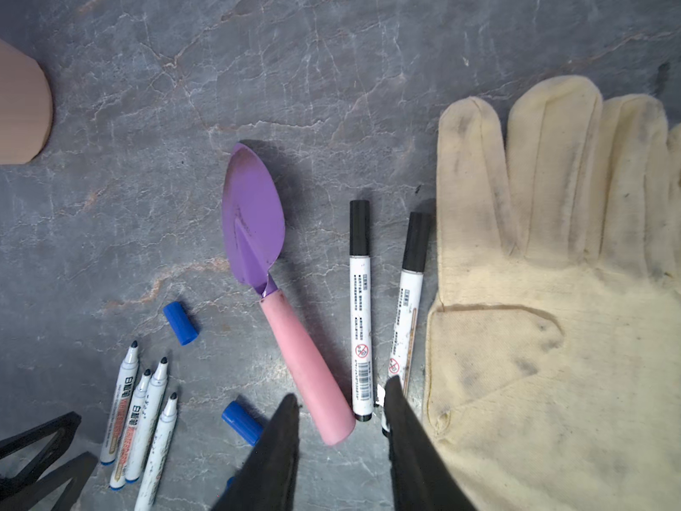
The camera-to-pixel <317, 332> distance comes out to 212 mm.
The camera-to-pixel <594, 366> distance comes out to 152 mm.
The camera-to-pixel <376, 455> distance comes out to 205 mm.
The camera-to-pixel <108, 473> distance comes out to 305 mm.
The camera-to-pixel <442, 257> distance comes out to 171 mm.
